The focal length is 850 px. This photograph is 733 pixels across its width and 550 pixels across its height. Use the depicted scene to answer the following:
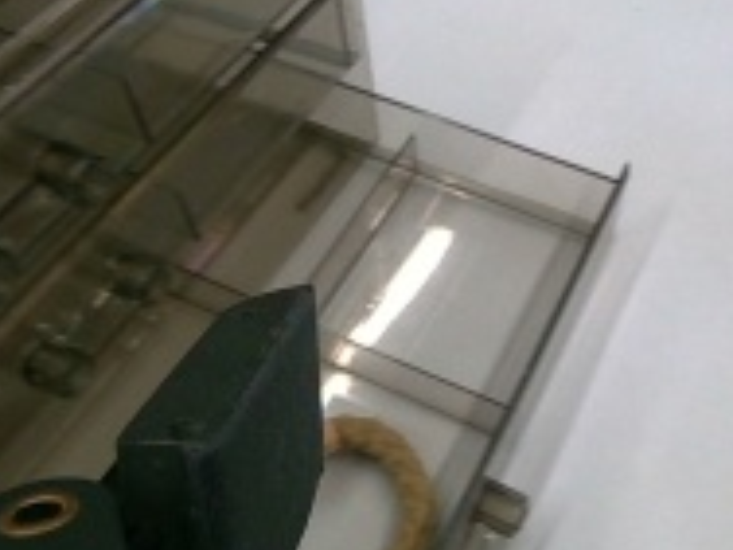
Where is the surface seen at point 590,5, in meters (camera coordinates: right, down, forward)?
(0.087, -0.104, 0.318)

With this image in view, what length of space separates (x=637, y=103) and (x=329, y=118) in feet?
0.36

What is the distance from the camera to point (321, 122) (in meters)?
0.25

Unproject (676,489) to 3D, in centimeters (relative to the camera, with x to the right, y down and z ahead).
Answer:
(8.0, 5.5, 20.7)

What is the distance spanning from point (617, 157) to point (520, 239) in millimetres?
48

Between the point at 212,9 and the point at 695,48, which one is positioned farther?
the point at 695,48

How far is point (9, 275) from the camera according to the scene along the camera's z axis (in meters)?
0.16

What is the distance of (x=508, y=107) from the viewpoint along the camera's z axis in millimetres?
292

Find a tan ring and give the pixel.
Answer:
(403,489)

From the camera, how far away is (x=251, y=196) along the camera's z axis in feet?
0.77

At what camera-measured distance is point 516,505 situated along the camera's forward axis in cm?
19.0

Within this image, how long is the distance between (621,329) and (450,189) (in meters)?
0.07

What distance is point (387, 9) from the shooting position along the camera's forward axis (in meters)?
0.33

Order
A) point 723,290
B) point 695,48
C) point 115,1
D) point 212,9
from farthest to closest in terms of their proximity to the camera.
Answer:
point 695,48 > point 723,290 > point 212,9 > point 115,1

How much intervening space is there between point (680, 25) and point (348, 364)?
0.18 m

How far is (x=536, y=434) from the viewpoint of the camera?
0.22 metres

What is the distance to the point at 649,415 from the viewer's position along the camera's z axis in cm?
22.0

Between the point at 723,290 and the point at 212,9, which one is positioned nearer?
the point at 212,9
